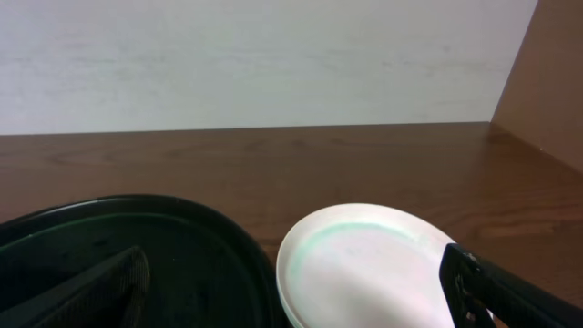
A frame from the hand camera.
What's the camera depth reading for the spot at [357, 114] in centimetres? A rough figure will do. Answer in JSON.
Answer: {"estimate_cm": 62}
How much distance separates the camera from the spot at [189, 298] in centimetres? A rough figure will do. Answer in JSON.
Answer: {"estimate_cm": 27}
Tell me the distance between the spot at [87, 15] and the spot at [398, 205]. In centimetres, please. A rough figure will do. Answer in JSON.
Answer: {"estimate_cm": 58}
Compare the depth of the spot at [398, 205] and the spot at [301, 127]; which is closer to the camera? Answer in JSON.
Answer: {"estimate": "spot at [398, 205]"}
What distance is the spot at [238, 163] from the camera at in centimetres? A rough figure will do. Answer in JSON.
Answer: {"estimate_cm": 49}
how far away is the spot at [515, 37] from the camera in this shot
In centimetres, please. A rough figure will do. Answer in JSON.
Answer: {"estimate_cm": 58}
